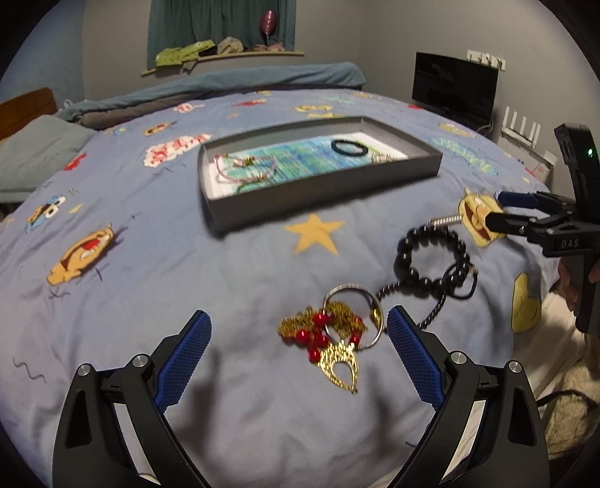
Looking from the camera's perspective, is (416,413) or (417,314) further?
(417,314)

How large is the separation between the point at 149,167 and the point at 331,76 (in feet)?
3.965

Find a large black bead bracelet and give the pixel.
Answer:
(431, 259)

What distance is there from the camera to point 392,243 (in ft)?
0.644

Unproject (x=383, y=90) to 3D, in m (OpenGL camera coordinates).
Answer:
(0.814, 1.539, -1.765)

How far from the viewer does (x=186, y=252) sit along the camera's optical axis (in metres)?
0.178

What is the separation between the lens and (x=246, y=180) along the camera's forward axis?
0.863ft

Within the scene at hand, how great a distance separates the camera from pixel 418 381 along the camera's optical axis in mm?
70

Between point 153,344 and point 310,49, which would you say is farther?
point 310,49

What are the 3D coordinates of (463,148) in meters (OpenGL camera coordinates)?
(0.381, 0.232, -0.403)

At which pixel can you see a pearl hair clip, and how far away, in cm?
(446, 220), 21.6 cm

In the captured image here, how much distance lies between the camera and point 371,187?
23.5 centimetres

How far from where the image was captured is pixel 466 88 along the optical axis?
944 millimetres

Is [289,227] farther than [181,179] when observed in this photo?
No

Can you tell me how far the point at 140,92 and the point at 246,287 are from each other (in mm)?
1304

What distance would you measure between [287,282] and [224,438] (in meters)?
0.116

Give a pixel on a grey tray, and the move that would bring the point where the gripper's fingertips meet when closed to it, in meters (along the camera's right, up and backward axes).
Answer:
(323, 188), offset (0.022, 0.090, -0.079)

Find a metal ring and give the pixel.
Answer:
(334, 330)

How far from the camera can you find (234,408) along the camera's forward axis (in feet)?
0.360

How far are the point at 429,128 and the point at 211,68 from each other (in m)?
2.115

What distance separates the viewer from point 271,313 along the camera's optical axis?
150 mm

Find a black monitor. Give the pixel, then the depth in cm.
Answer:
(456, 86), 101.1 cm
